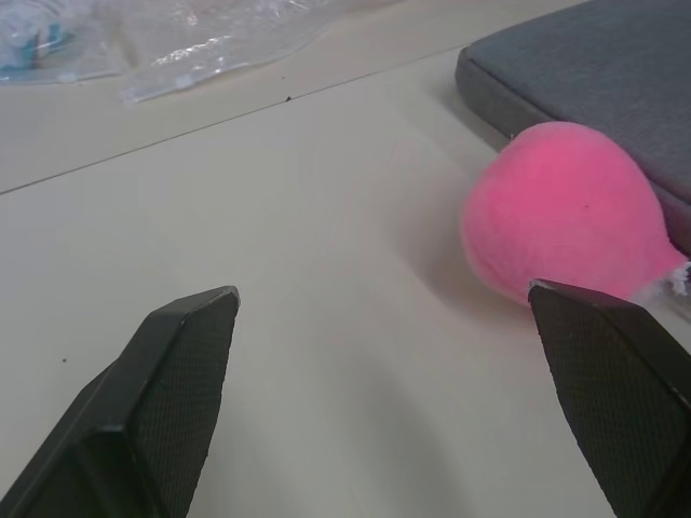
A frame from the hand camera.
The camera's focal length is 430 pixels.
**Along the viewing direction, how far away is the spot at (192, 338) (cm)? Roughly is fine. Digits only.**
7

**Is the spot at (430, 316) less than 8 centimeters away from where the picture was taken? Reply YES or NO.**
NO

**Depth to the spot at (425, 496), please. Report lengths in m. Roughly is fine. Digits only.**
0.13

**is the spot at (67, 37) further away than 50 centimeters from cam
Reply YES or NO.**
NO

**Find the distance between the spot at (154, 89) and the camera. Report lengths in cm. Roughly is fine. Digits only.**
31

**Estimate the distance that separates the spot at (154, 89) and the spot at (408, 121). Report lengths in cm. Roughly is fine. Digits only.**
19

